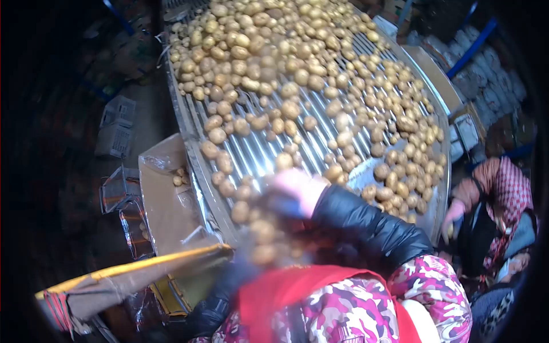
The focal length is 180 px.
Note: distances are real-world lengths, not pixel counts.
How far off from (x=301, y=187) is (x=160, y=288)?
0.95 meters

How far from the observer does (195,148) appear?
1.662 feet

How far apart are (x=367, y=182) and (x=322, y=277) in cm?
38.2

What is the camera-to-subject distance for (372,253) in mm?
291

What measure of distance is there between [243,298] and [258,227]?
17.0 centimetres

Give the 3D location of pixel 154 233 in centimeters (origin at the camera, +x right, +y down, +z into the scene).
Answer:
(-47.8, 22.7, 53.3)

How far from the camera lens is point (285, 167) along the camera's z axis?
47.7 cm

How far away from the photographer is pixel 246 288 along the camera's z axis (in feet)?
0.89

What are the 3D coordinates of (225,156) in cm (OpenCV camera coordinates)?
(-15.3, -5.4, 50.1)

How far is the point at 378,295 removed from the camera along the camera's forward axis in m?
0.15

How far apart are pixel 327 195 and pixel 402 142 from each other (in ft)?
1.44

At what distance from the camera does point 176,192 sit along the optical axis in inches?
30.44

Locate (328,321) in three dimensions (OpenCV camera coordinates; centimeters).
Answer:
(5.4, 15.7, 13.4)

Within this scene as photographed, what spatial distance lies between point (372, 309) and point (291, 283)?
0.14m

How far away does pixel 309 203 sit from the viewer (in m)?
0.33

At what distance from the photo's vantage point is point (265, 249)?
372 millimetres

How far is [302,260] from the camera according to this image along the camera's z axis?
18.70 inches
